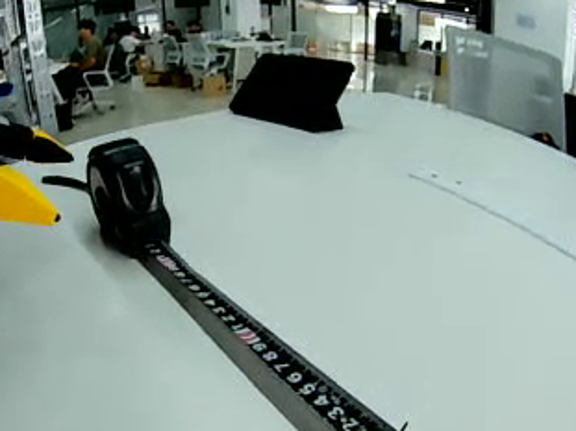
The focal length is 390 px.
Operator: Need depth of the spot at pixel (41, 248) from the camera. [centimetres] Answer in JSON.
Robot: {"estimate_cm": 31.9}
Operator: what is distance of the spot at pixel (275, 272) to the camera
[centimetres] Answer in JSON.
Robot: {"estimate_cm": 28.5}
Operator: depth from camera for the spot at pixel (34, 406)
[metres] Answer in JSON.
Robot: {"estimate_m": 0.159}
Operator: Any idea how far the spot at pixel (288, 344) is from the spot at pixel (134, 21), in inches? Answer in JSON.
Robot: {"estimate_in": 255.4}
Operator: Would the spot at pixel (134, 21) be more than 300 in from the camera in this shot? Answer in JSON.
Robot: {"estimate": false}
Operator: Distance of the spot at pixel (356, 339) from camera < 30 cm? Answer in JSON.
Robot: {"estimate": true}
